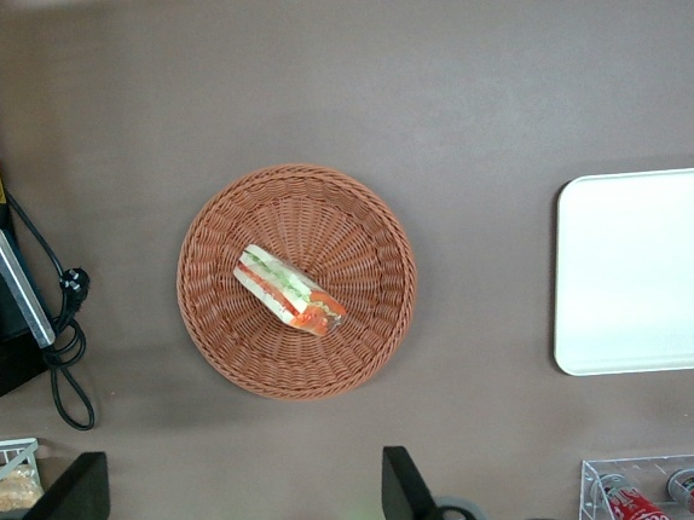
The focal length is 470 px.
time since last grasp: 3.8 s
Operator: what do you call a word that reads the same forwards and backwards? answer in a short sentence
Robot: it's called a palindrome.
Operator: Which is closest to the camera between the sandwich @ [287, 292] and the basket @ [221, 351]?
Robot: sandwich
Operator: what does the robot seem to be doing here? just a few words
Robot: moving a wrapped sandwich
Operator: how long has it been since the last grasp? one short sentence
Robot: it's been 3.8 seconds since the last grasp.
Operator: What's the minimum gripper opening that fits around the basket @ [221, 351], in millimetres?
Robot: 293
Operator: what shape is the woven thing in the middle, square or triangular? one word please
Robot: round
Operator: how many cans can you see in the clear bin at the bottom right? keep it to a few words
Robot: two cans
